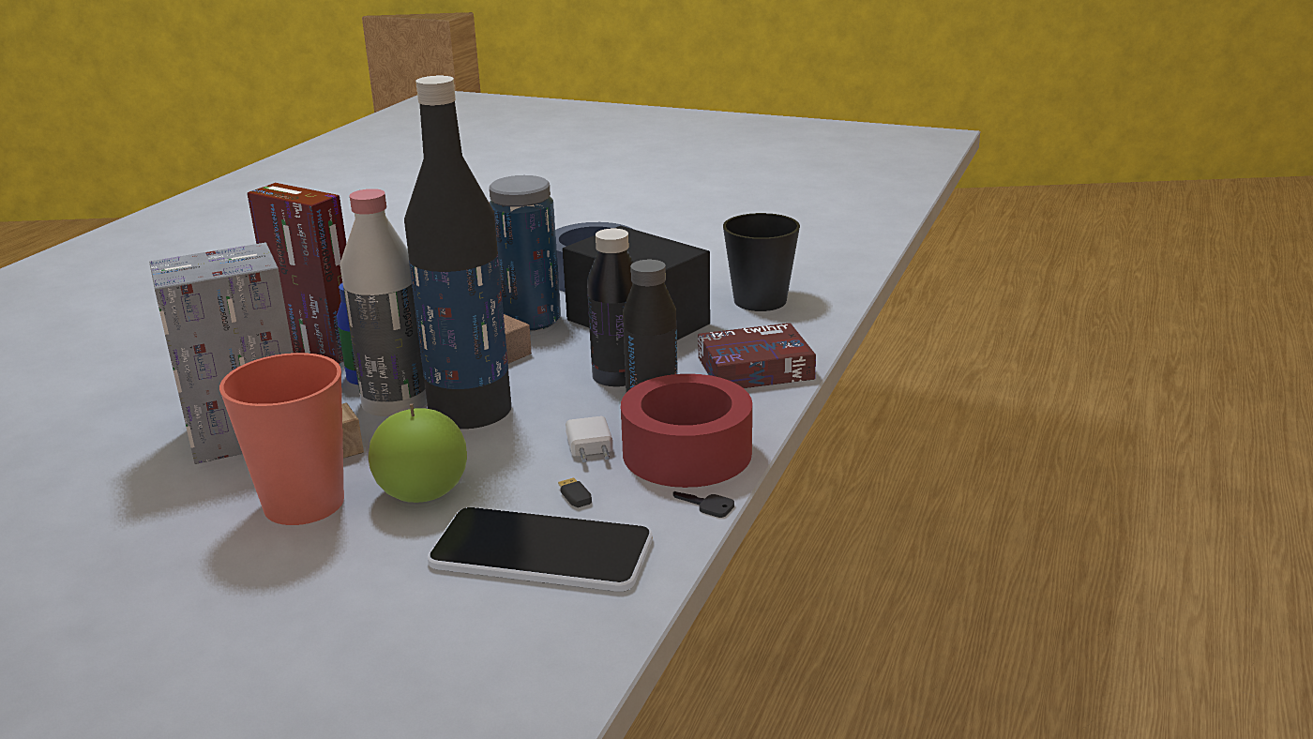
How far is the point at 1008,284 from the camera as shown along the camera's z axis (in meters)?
3.161

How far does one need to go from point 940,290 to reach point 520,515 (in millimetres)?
2402

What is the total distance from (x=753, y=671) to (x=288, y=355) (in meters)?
1.087

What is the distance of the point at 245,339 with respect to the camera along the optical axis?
988 millimetres

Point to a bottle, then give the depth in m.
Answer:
(455, 273), 0.993 m

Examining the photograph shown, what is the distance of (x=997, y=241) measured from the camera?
11.330ft

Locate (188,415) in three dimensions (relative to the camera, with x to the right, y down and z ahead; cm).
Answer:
(-39.1, 3.9, 99.5)

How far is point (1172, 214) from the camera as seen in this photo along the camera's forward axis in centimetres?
362.5

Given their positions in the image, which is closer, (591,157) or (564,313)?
(564,313)

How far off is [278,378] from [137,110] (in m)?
3.162

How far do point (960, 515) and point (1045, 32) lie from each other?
6.892ft

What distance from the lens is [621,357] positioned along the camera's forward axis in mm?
1112

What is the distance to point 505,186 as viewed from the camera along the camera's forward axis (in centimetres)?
119.4

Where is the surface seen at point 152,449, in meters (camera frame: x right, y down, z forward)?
(-0.440, 0.070, 1.039)

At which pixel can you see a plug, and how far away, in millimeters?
(575, 492), 943 millimeters

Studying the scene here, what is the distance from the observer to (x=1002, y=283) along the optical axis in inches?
124.73

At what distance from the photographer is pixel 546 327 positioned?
4.098 feet

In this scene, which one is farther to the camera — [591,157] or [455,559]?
[591,157]

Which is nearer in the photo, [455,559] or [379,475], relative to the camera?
[455,559]
